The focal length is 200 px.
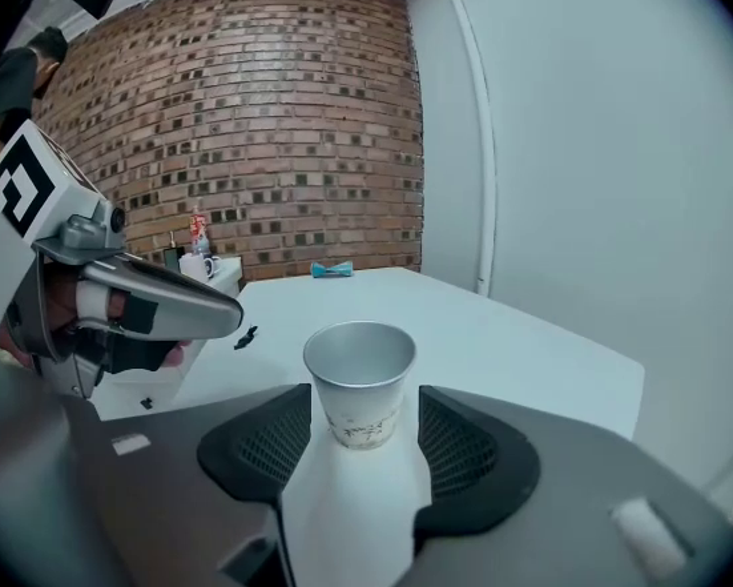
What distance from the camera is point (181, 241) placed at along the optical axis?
61.2 centimetres

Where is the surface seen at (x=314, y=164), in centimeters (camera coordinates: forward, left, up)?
(70.5, 20.6, 51.8)

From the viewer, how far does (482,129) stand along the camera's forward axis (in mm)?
491

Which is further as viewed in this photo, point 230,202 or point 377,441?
point 230,202

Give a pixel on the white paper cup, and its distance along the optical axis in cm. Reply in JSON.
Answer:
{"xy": [358, 386], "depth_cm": 9.5}

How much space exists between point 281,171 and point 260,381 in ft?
2.538

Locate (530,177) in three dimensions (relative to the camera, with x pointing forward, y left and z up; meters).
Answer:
(0.419, -0.456, 0.317)

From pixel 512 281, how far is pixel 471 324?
13.46 inches

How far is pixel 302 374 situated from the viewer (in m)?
0.221

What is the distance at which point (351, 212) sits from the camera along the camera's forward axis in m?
0.814

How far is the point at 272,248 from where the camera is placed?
751 millimetres

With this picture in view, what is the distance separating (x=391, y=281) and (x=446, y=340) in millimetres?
343

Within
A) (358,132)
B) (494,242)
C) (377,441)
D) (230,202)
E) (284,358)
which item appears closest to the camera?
(377,441)

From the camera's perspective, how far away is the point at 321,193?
0.750 m

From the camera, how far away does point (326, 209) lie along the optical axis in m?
0.777

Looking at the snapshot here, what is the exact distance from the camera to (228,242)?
684 millimetres

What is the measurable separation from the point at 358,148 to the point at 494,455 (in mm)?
962

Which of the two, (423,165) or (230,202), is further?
(423,165)
